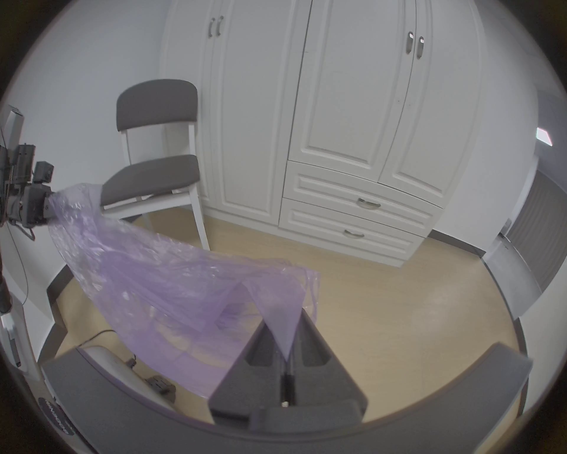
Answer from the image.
Is the spot at pixel (190, 198) or the spot at pixel (175, 127) the nearer one?
(a) the spot at pixel (175, 127)
(b) the spot at pixel (190, 198)
Answer:
(b)
Camera-to-spot at pixel (305, 149) range?
(a) 32.8 in
(b) 22.9 in
Answer:
(b)
Pick the nearer of the spot at pixel (158, 194) and the spot at pixel (262, 152).
(a) the spot at pixel (158, 194)
(b) the spot at pixel (262, 152)
Answer:
(a)
Tell me the distance from the viewpoint to the spot at pixel (372, 336).
(a) 12.9 in
(b) 28.7 in
(c) 8.6 in
(d) 19.2 in
Answer:
(d)
